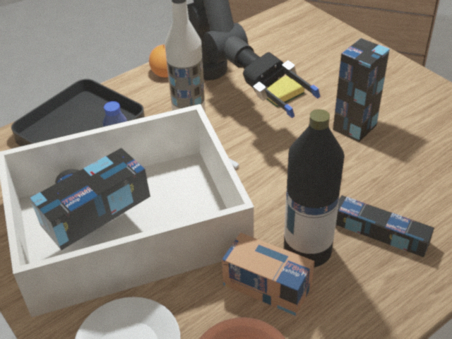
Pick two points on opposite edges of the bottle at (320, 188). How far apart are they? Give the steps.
Physical size ≈ 8.6 cm
Edges: (287, 184), (340, 191)
Size in the image = √((340 - 287)² + (191 - 184)²) = 53 px
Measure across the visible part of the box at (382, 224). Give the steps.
Physical size ≈ 5.5 cm
Edges: (377, 239), (387, 211)
Size in the image = √((387 - 377)² + (239 - 211)²) = 30 px
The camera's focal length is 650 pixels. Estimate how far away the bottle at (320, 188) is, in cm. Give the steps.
Distance = focal length × physical size / size in the image = 650 × 8.6 / 53 = 105.5 cm
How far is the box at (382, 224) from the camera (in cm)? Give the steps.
Distance = focal length × physical size / size in the image = 650 × 5.5 / 30 = 119.2 cm
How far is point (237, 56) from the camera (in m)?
1.346
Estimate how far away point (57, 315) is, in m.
1.088
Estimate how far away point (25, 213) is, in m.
1.256
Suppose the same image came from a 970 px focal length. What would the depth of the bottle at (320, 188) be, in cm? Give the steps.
Distance = focal length × physical size / size in the image = 970 × 8.6 / 53 = 157.4 cm
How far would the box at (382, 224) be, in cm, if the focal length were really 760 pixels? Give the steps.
Distance = focal length × physical size / size in the image = 760 × 5.5 / 30 = 139.3 cm
